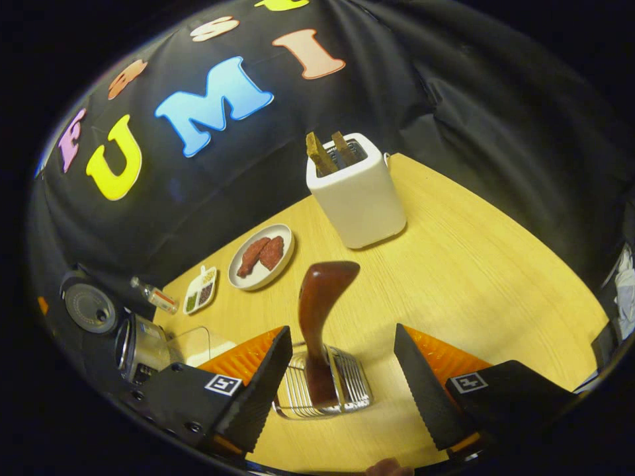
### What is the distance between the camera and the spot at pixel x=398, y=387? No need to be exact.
approximately 6 inches

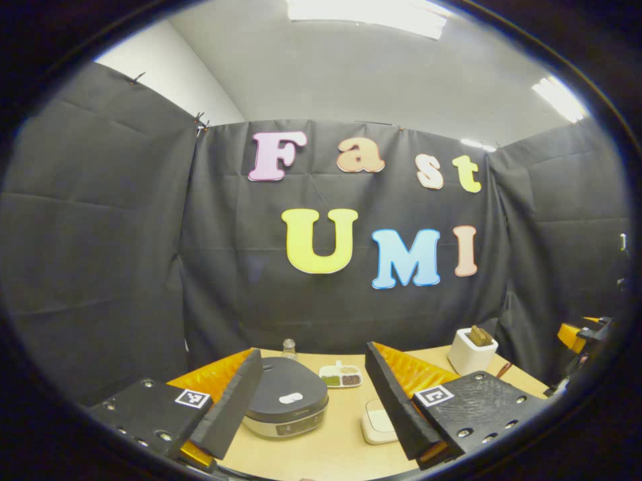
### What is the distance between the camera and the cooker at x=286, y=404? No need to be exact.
approximately 13 inches

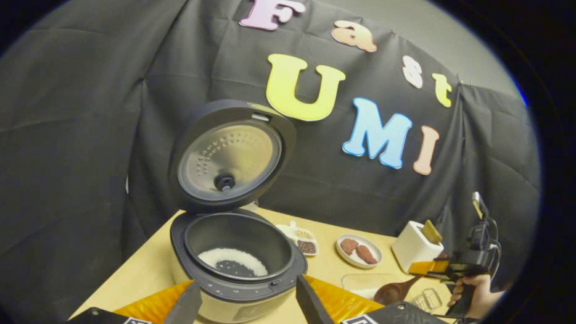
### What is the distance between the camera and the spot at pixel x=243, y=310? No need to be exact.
approximately 8 inches

